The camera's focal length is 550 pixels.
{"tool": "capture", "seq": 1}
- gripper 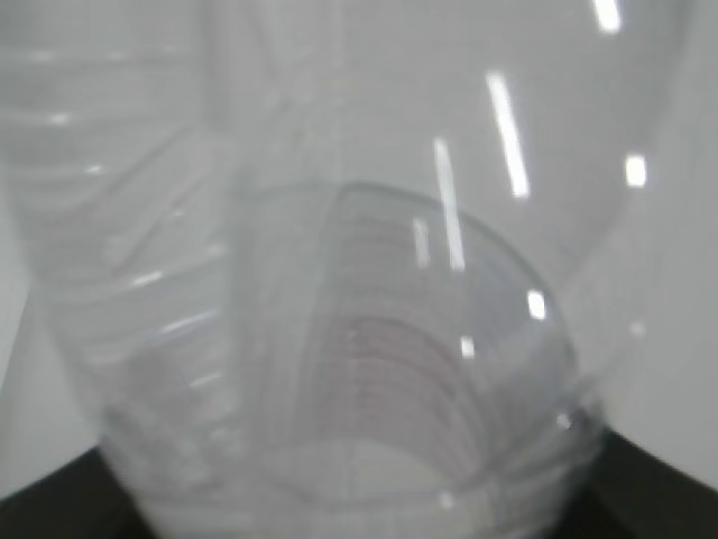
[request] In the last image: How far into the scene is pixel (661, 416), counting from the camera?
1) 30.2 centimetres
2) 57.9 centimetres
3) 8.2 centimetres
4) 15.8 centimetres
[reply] 1
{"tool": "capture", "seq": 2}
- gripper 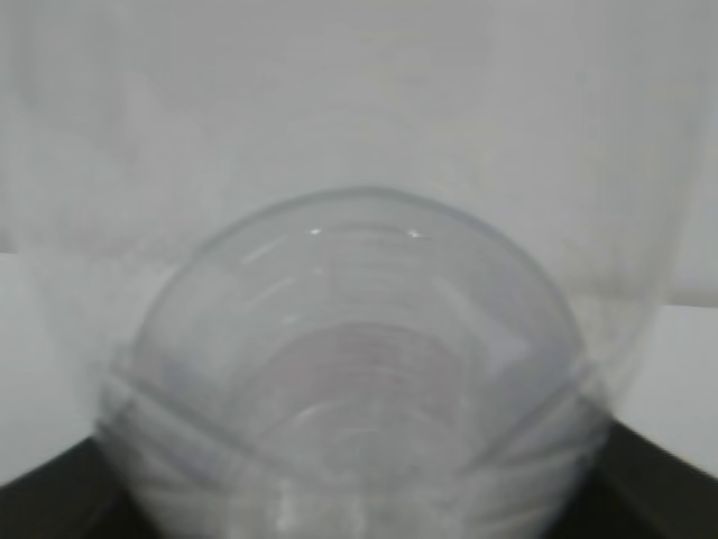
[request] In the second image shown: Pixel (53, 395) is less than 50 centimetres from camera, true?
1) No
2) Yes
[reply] 2
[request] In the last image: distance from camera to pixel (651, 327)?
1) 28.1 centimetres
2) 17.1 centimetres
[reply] 1
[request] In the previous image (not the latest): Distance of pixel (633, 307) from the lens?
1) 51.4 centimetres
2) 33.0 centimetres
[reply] 2
